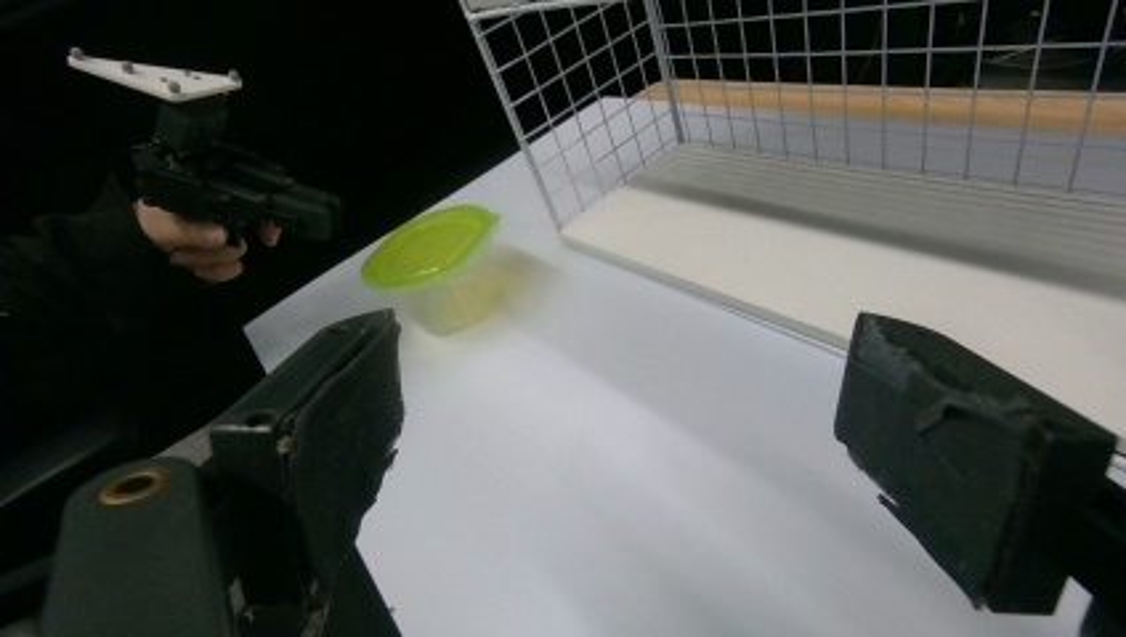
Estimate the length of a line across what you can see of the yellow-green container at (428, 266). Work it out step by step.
Real size ≈ 10.0 cm
Edge pixels: (405, 224), (494, 304)
Size in pixels = √((494 - 405)² + (304 - 224)²) = 120 px
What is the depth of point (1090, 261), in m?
0.28
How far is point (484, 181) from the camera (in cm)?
65.7
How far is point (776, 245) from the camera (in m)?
0.37
